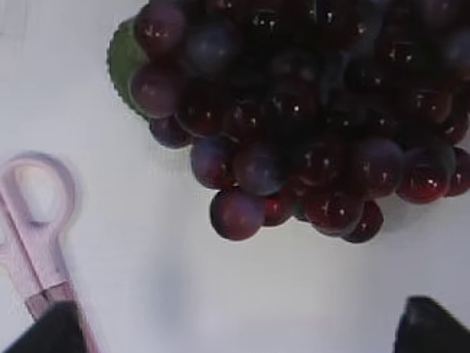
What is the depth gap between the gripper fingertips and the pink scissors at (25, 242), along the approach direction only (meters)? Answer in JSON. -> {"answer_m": 0.151}
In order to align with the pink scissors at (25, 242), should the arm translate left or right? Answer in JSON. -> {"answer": "left"}
